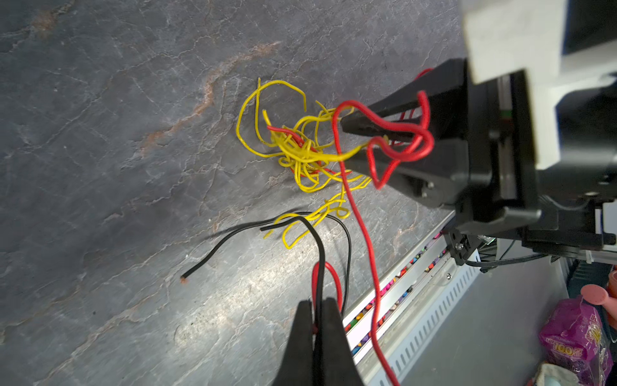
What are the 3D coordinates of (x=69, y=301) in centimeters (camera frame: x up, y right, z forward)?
(-7.6, -17.8, 15.9)

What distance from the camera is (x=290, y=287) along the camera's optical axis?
0.772 ft

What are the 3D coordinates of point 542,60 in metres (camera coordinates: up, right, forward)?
(0.037, 0.070, 0.066)

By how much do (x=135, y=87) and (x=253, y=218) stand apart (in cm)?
14.5

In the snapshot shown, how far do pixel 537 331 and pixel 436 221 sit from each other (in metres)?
0.423

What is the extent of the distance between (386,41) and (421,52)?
7.9cm

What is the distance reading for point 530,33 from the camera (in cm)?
6.3

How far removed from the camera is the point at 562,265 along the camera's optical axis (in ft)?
1.889

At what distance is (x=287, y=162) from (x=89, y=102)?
0.166 metres

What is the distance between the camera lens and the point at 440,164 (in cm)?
11.8

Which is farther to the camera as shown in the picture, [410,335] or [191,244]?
[410,335]

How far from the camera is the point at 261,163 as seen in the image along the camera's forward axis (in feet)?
0.745

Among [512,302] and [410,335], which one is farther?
[512,302]

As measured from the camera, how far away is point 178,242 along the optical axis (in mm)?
191

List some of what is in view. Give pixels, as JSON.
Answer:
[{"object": "cables", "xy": [300, 150]}]

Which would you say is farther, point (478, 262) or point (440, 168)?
point (478, 262)

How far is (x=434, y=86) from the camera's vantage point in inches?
5.22

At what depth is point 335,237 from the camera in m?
0.263
